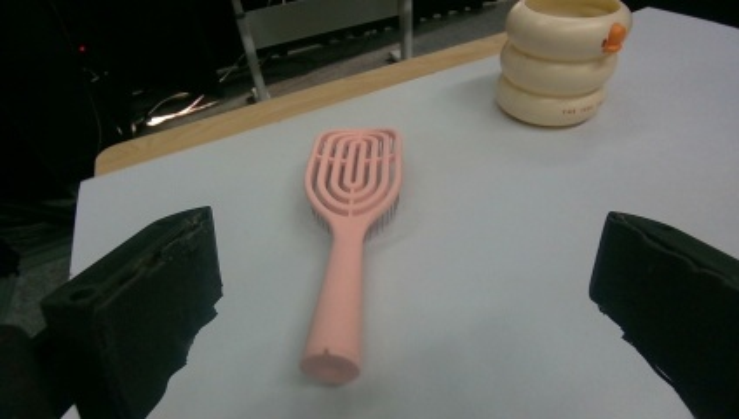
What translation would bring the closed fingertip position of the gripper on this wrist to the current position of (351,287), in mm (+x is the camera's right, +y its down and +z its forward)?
(-20, 37, 105)

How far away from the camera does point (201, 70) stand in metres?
1.611

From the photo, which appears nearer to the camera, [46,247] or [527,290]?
[527,290]

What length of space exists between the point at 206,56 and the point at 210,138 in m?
1.359

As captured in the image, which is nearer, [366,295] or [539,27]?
[366,295]

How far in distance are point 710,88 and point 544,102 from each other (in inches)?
8.16

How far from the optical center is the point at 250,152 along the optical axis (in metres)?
0.378

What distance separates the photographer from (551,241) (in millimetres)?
267

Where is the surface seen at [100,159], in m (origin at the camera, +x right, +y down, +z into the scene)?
(-0.306, -0.057, 0.426)

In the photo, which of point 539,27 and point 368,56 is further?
point 368,56

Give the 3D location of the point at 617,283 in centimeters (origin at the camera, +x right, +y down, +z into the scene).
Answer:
(5.4, 1.6, 8.2)

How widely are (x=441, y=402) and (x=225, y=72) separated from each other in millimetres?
1886

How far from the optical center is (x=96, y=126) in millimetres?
1194

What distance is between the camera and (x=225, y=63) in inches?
67.55

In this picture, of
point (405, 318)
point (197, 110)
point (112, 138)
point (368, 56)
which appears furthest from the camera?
point (368, 56)

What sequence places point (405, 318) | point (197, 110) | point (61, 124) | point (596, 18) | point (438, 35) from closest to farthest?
point (405, 318) < point (596, 18) < point (61, 124) < point (197, 110) < point (438, 35)

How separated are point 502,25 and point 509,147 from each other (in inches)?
88.21

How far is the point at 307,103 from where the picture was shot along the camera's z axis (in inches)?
18.95

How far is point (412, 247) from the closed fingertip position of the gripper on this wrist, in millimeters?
163

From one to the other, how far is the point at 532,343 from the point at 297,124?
0.309 meters

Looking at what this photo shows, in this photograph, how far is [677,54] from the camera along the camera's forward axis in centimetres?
45.8

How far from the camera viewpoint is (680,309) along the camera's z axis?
0.224ft

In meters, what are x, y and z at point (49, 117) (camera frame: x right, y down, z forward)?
(-0.941, -0.270, 1.103)

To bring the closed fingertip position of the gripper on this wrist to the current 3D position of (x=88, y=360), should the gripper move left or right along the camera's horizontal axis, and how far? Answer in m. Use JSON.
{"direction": "left", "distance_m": 0.053}

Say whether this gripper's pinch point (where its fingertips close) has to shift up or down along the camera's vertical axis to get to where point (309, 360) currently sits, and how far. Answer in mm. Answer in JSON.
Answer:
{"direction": "down", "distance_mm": 66}

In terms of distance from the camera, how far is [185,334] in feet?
0.247

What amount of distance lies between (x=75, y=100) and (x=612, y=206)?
1396mm
